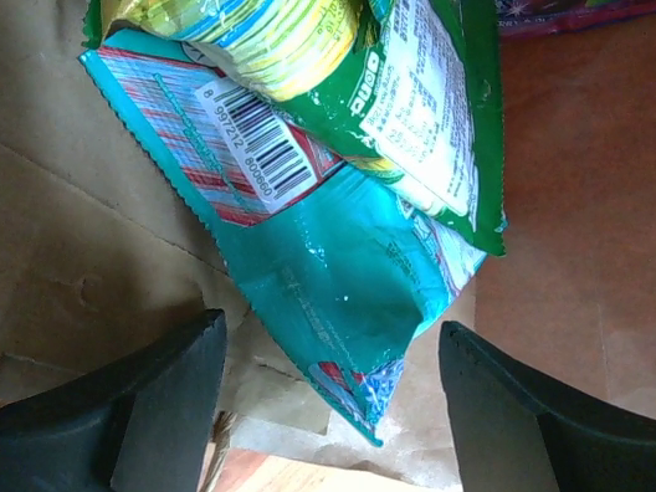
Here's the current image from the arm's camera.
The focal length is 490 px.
Work out whether the surface at (124, 229) or the surface at (476, 173) is the more distant one.
the surface at (476, 173)
Work out whether the surface at (149, 54) or the surface at (562, 413) is the more distant one.
the surface at (149, 54)
Work out whether the surface at (173, 77) or the surface at (413, 143) is the more distant one.
the surface at (413, 143)
